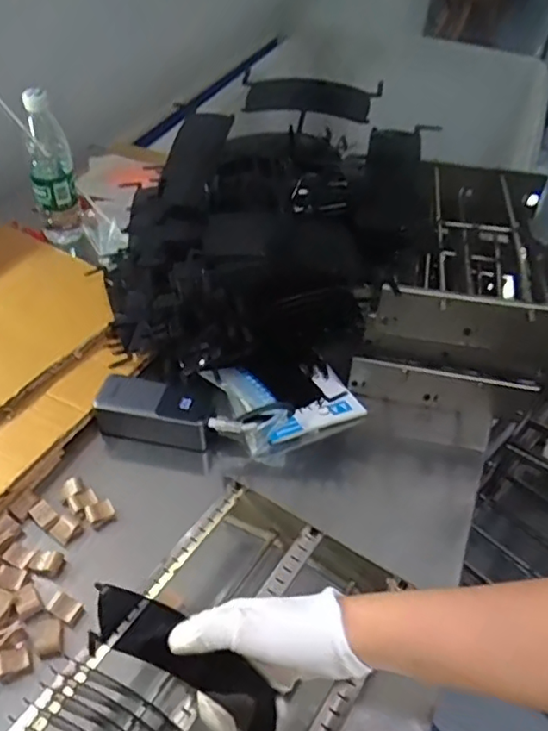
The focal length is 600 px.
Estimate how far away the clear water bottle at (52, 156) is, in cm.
89.7
